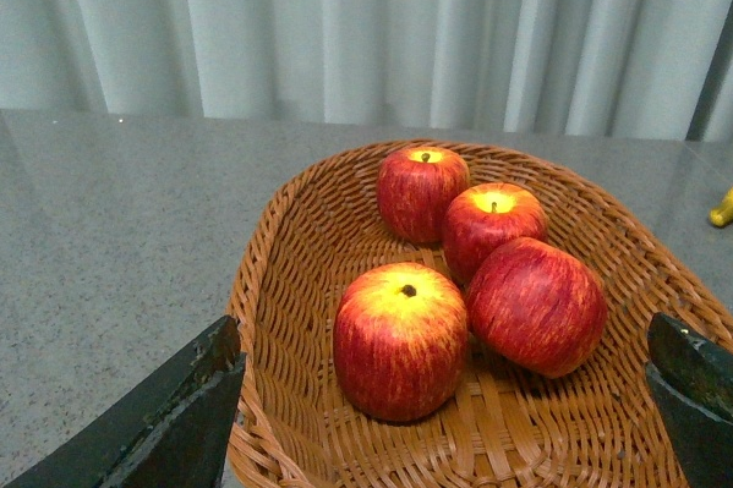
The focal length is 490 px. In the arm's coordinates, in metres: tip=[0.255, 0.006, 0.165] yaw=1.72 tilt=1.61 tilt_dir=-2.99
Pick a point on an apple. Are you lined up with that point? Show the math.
Apple: at (400, 322)
Going straight down, the gripper lands: below the picture
Offset right in the picture ≈ -0.003 m
Offset up in the picture ≈ 0.092 m
Picture right, in the arm's axes = (cos(yaw), sin(yaw)) = (cos(1.72), sin(1.72)) = (-0.149, 0.989)
Picture up, in the arm's axes = (-sin(yaw), cos(yaw)) = (-0.989, -0.149)
Move = offset right * picture right + offset up * picture up = -0.003 * (-0.149, 0.989) + 0.092 * (-0.989, -0.149) = (-0.091, -0.017) m
Goal = tip + move = (0.255, 0.006) + (-0.091, -0.017) = (0.164, -0.011) m
Distance to move = sqrt((-0.091)^2 + (-0.017)^2) = 0.093 m
Lined up (within 0.02 m)? 0.093 >= 0.02, so no
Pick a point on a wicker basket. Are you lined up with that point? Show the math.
Wicker basket: at (520, 437)
Going straight down, the gripper lands: below the picture
Offset right in the picture ≈ 0.057 m
Offset up in the picture ≈ 0.077 m
Picture right, in the arm's axes = (cos(yaw), sin(yaw)) = (cos(1.72), sin(1.72)) = (-0.149, 0.989)
Picture up, in the arm's axes = (-sin(yaw), cos(yaw)) = (-0.989, -0.149)
Move = offset right * picture right + offset up * picture up = 0.057 * (-0.149, 0.989) + 0.077 * (-0.989, -0.149) = (-0.085, 0.045) m
Goal = tip + move = (0.255, 0.006) + (-0.085, 0.045) = (0.170, 0.051) m
Distance to move = sqrt((-0.085)^2 + 0.045^2) = 0.096 m
Lined up (within 0.02 m)? 0.096 >= 0.02, so no
